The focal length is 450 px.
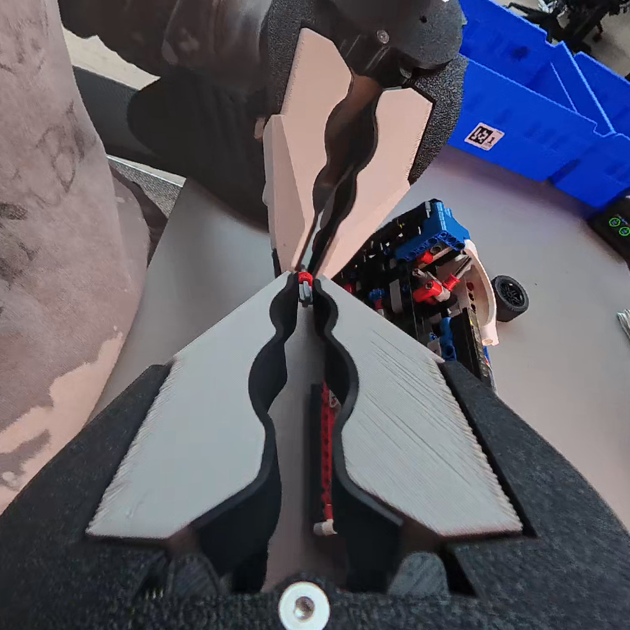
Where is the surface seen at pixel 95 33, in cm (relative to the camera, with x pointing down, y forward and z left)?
(-22.4, 35.7, 17.5)

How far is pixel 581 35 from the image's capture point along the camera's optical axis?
3.395 meters

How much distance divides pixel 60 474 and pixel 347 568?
237mm

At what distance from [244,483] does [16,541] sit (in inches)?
1.27

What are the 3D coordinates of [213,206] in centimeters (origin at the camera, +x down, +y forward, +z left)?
(-8.9, 36.5, 8.4)

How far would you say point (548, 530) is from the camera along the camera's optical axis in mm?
64

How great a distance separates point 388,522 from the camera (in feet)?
0.218

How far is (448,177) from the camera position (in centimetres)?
54.4

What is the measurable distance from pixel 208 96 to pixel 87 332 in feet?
0.902

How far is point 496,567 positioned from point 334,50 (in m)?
0.186

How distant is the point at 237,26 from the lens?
0.279 meters

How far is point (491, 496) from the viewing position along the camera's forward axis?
6.9 centimetres

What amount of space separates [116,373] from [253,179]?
19.6 centimetres

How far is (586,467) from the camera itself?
0.393 m

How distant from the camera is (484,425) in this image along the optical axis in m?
0.081

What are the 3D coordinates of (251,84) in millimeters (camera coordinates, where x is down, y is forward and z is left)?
(-161, 314, 44)

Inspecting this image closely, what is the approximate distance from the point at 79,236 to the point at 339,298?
0.168 meters

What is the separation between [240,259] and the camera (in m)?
0.349
